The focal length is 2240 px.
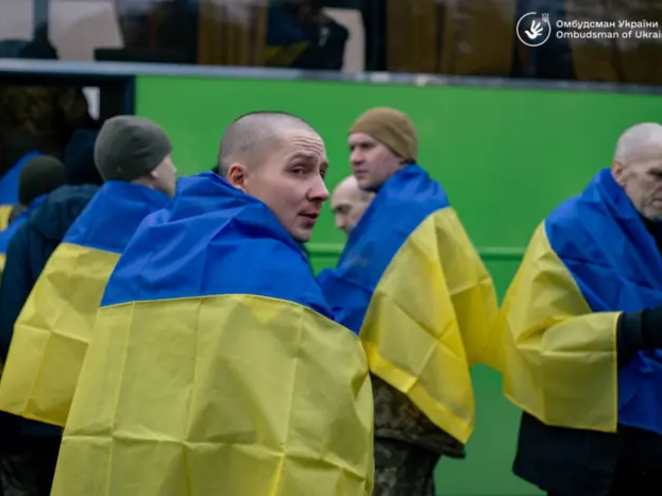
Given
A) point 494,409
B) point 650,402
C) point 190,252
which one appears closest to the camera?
point 190,252

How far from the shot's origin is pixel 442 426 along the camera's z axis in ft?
29.2

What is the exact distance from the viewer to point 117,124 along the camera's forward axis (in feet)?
30.2

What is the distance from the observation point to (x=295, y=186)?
18.5 ft

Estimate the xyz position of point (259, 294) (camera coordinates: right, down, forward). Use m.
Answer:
(-0.17, 0.11, 5.27)

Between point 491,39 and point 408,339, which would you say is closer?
point 408,339

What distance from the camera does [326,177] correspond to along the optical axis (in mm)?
12185

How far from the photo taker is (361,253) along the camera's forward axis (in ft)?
30.2

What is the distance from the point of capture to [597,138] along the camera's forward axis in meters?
12.6

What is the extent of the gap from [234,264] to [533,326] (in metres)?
3.47

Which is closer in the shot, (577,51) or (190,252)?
(190,252)

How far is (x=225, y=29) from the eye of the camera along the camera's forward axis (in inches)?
470

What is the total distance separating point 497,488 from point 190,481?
23.2 ft

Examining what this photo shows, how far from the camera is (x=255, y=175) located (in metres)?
5.68

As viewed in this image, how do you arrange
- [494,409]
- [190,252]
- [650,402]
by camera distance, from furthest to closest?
[494,409] → [650,402] → [190,252]

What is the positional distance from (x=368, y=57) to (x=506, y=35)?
765 mm

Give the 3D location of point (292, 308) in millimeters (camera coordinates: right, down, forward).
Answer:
(-90, 143, 5280)

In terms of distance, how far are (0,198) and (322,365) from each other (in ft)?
24.4

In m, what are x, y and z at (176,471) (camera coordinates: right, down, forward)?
(-0.36, 0.52, 5.18)

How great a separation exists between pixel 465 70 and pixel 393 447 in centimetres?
376

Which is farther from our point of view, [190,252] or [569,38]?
[569,38]

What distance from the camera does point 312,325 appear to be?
5316 mm

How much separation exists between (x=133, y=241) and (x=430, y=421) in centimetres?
357
